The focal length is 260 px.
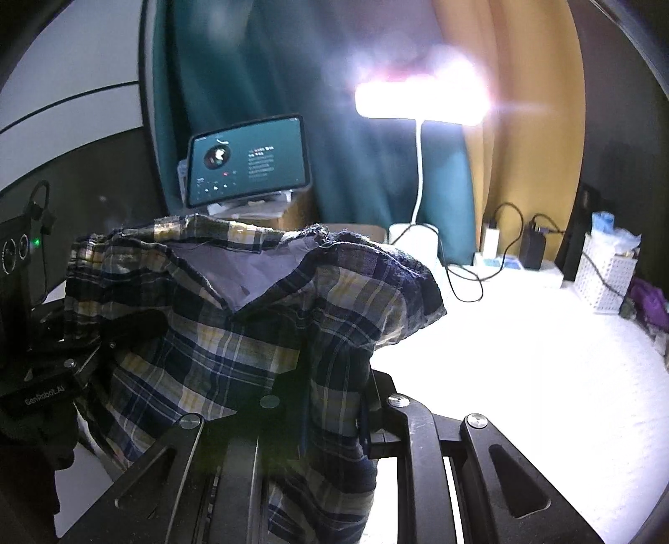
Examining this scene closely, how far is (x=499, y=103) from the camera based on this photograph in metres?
0.265

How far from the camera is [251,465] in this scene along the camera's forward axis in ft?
0.174

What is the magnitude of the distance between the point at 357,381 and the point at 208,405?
91 mm

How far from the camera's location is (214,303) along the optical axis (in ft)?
0.420

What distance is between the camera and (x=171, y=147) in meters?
0.424

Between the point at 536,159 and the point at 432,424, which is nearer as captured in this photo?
the point at 432,424

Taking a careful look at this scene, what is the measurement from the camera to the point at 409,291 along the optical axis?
3.59 inches

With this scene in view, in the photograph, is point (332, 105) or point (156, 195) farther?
point (156, 195)

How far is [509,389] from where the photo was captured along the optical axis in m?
0.221

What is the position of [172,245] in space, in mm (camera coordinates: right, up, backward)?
(-92, 24, -127)

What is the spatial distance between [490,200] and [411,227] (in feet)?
0.537

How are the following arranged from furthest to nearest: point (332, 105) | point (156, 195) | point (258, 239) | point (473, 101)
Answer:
point (156, 195) → point (332, 105) → point (473, 101) → point (258, 239)

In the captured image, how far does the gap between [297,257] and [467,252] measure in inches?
16.67

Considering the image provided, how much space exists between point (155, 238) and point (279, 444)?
0.417ft

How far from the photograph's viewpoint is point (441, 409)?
22.4 cm

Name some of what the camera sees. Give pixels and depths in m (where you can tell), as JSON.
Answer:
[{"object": "pants", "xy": [234, 335], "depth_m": 0.125}, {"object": "white basket", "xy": [606, 276]}, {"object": "bright lamp", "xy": [422, 103], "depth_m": 0.226}]

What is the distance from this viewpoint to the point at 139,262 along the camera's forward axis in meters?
0.122

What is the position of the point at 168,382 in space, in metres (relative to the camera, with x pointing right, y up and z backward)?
(-0.099, -0.058, -0.124)
